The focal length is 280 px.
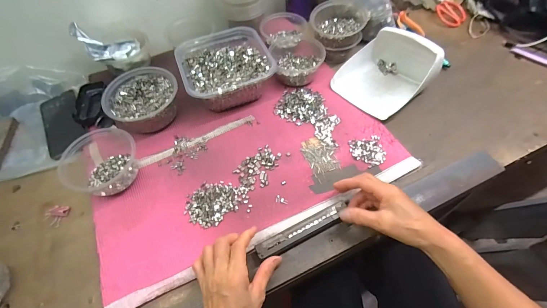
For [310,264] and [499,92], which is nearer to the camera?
[310,264]

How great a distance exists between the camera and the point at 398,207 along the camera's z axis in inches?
14.01

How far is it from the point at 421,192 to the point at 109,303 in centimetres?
49.2

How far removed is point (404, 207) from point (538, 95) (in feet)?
1.505

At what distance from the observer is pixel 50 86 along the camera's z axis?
591mm

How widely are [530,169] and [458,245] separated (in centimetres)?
123.0

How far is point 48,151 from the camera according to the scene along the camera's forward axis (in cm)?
53.3

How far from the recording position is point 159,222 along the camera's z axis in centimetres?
43.7

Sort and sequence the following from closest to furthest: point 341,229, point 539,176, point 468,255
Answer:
point 468,255, point 341,229, point 539,176

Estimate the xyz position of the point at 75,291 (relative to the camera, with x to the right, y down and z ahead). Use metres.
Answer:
(-0.285, 0.197, 0.400)

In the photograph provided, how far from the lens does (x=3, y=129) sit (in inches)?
21.75

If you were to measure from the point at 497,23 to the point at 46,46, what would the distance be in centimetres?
104.9

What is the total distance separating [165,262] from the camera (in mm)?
410

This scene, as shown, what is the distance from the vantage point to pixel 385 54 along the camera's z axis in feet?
1.993

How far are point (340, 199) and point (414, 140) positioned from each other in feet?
0.658

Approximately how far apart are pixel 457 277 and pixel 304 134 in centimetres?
30.9

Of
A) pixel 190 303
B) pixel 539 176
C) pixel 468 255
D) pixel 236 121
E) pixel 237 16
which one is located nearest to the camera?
pixel 468 255

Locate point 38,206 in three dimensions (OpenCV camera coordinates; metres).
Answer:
(-0.396, 0.089, 0.469)

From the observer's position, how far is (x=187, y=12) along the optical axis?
2.095 ft

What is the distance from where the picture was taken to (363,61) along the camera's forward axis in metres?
0.617

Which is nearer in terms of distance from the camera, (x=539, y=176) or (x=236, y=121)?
(x=236, y=121)

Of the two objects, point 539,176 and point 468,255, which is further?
point 539,176

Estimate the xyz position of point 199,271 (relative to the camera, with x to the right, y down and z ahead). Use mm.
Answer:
(-99, 156, 372)
